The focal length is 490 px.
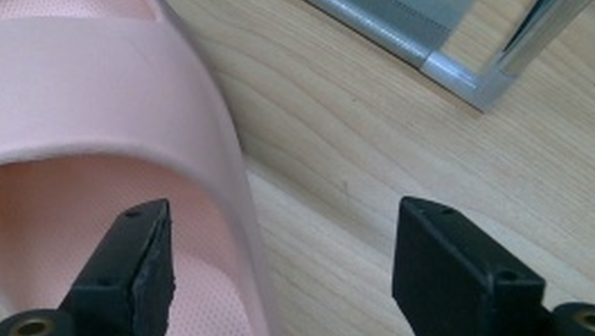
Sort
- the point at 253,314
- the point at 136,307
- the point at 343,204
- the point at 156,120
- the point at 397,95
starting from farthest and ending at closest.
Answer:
the point at 397,95
the point at 343,204
the point at 253,314
the point at 156,120
the point at 136,307

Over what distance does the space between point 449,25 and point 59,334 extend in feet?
0.763

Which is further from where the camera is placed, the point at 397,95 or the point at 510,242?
the point at 397,95

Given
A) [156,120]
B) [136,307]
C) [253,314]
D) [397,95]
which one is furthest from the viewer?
[397,95]

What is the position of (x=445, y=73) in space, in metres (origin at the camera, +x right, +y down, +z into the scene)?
(0.065, -0.042, 0.229)

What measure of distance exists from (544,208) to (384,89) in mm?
85

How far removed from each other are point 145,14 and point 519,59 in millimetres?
146

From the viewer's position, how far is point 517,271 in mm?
75

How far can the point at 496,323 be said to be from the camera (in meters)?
0.073

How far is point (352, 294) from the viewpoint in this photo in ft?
0.640

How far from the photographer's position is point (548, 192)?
22.2 centimetres

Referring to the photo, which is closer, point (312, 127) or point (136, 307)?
point (136, 307)

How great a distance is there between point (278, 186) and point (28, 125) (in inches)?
4.33

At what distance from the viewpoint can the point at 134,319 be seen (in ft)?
0.225

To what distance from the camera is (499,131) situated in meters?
0.231

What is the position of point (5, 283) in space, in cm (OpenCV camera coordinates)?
(-8.9, 3.5, 13.9)

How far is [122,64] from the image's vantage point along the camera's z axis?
0.483 feet

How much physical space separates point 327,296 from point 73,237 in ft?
0.325

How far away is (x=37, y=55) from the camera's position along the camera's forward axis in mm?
139

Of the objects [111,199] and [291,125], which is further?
[291,125]

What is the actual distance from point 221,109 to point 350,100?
0.216 feet

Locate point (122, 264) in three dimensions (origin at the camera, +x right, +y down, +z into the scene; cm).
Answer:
(-2.8, 1.5, 7.4)

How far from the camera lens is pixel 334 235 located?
0.667 feet
